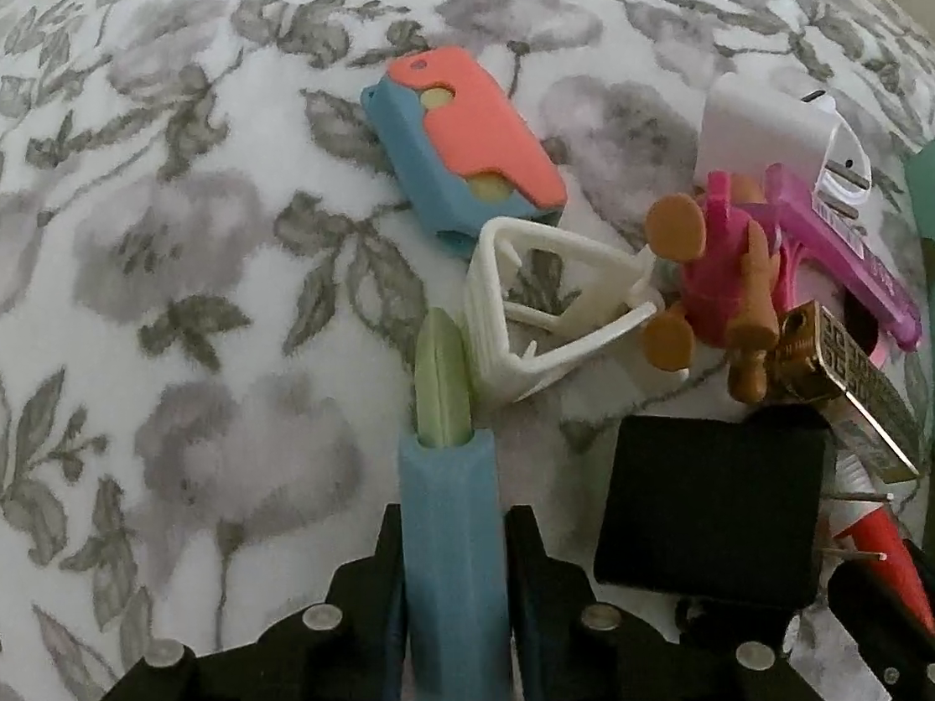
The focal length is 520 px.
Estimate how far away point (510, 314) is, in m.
0.141
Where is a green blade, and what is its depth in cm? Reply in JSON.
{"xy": [444, 420], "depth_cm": 10.0}
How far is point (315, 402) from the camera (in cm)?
13.4
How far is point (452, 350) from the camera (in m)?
0.105
